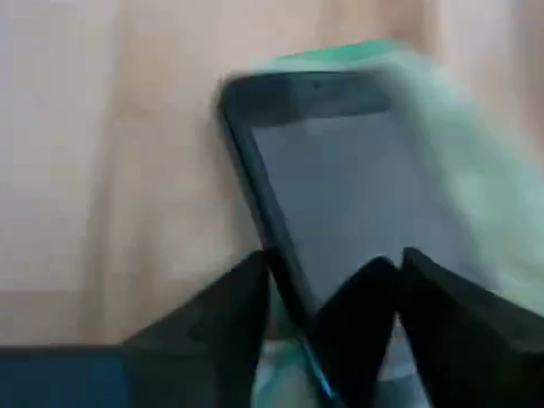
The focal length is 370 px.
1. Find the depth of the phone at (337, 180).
Estimated at 11.1 centimeters.
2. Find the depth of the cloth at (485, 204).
Estimated at 13.7 centimeters.
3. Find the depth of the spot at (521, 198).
Estimated at 14.7 centimeters.
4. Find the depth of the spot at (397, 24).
Estimated at 14.1 centimeters.
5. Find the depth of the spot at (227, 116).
Estimated at 10.6 centimeters.
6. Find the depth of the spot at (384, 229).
Estimated at 11.2 centimeters.
